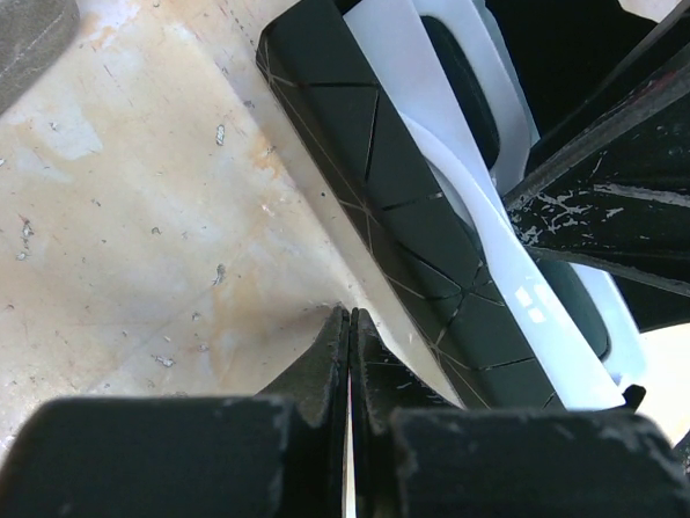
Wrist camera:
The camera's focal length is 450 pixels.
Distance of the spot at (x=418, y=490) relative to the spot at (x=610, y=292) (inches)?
6.1 in
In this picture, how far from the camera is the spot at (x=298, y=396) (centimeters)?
8.0 cm
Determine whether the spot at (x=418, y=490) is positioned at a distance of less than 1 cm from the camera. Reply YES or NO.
NO
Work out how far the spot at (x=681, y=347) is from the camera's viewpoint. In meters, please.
0.196 m
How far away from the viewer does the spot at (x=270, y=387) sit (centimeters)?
8.5 cm
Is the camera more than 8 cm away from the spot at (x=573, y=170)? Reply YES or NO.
YES
